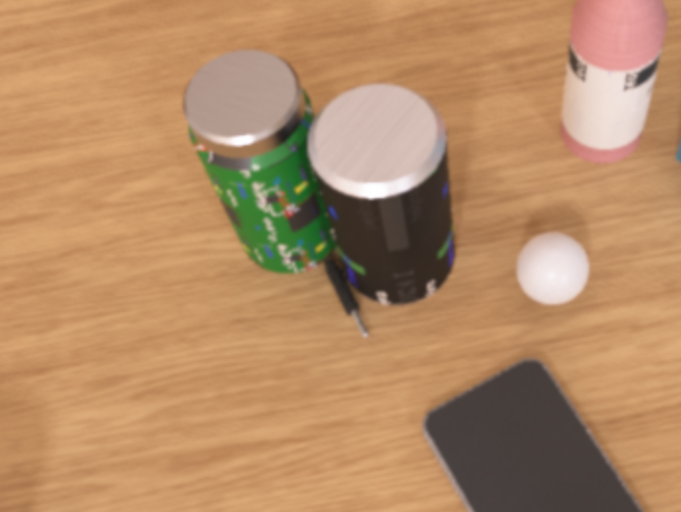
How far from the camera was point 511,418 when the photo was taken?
0.48 meters

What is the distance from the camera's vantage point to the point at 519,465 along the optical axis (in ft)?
1.53

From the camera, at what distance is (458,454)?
47.4 cm

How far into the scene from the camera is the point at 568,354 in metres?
0.50

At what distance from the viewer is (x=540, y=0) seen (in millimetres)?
626

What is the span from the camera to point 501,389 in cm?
48.7
